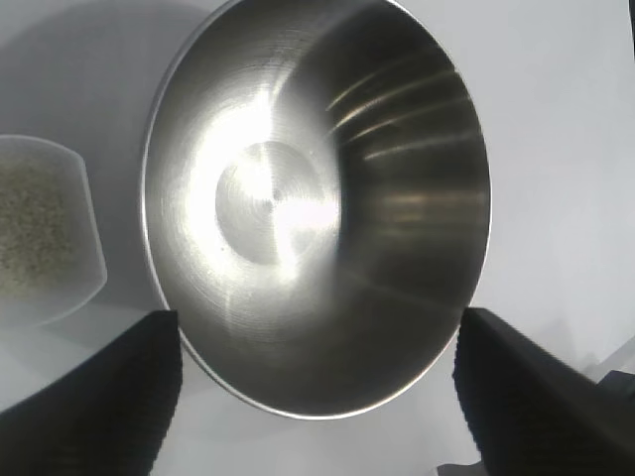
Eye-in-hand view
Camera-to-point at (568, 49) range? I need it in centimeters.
Looks like 50.8 cm.
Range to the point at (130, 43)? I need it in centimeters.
It's 27.3 cm away.
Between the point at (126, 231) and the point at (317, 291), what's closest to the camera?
Going with the point at (126, 231).
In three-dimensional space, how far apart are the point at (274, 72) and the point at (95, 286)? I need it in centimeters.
I get 14.6 cm.
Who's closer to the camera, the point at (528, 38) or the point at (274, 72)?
The point at (274, 72) is nearer.
